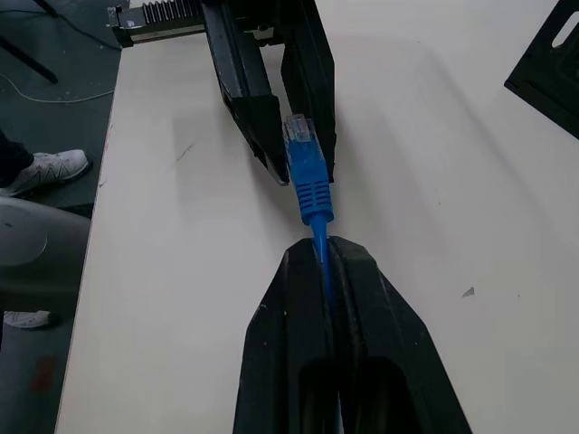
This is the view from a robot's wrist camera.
### How far is it from the point at column 519, row 179 over to the point at column 266, row 250, in inches?
5.7 in

### Which of the point at column 266, row 250 and the point at column 519, row 179 is at the greater distance from the camera?
the point at column 519, row 179

### Quick check: how far is the point at column 482, row 136 from the point at column 192, row 199, in inches?
6.7 in

